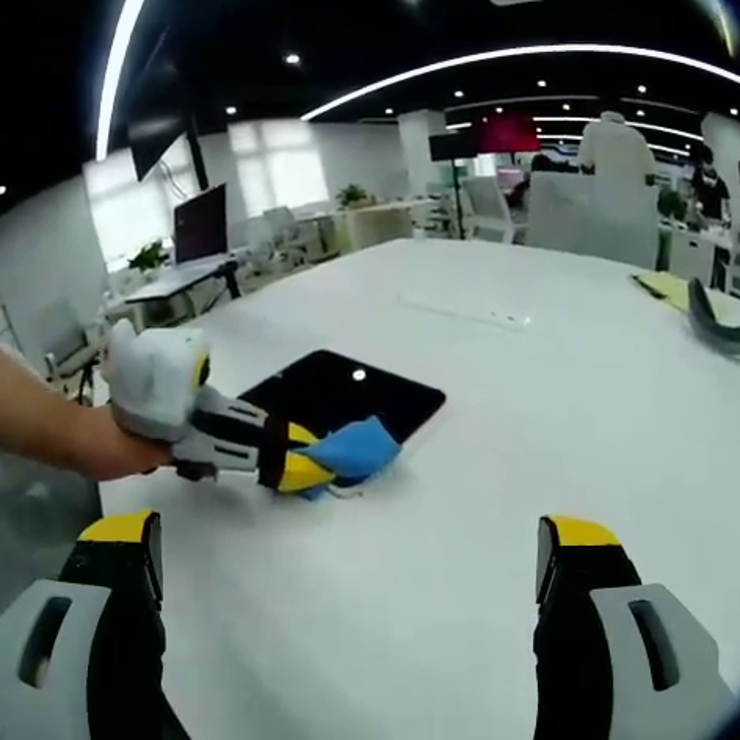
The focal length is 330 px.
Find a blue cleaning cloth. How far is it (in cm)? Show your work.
Position in the image: (358, 450)
Edge pixels: (340, 430), (363, 478)
Size in pixels = √((363 - 340)² + (478 - 430)²) = 53 px
True size ≈ 4.3 cm
Distance from the camera = focal length · true size / size in pixels = 330 · 4.3 / 53 = 26.8 cm
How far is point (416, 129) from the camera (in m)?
4.702
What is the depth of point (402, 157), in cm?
553.6
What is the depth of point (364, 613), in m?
0.168
